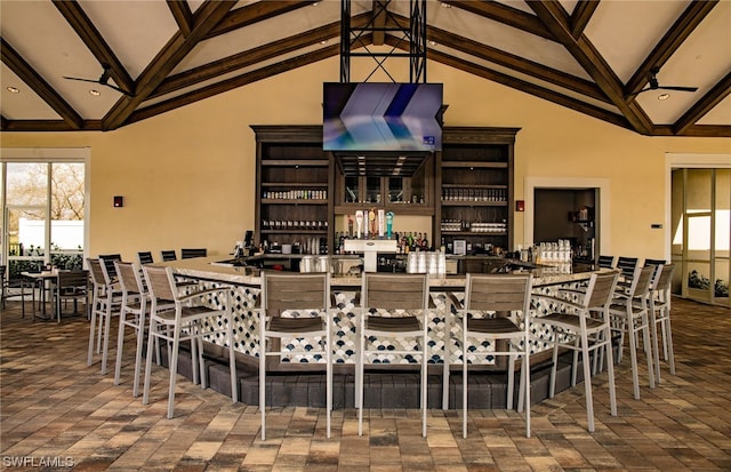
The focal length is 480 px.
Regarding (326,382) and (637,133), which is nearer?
(326,382)

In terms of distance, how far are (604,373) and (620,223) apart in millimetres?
4607

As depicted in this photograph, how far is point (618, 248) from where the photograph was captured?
8141mm

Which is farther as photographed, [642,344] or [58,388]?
[642,344]

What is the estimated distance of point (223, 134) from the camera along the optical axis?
816 centimetres

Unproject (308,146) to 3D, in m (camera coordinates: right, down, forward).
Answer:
(-0.93, -1.46, 7.86)

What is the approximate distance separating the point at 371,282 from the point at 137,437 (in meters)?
1.76

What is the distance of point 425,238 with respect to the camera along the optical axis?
7902mm

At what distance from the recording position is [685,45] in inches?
237

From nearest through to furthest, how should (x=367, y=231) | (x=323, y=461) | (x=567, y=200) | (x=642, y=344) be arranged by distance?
(x=323, y=461)
(x=367, y=231)
(x=642, y=344)
(x=567, y=200)

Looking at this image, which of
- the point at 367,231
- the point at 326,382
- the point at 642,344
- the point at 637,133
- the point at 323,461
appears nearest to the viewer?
the point at 323,461

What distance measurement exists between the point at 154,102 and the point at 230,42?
2001mm

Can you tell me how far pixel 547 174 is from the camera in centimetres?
816

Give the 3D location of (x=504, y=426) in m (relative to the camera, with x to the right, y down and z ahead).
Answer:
(0.93, 1.28, 3.21)

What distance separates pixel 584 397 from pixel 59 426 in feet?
12.4

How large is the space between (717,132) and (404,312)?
24.4 feet

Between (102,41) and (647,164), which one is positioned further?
(647,164)

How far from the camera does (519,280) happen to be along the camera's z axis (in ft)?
9.88

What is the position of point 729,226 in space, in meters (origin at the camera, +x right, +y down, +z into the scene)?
(6.71, -0.17, 8.85)

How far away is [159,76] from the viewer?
6629 mm

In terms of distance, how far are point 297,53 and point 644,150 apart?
6079 millimetres

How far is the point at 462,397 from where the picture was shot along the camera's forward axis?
3502mm

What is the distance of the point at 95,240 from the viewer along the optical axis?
8156mm
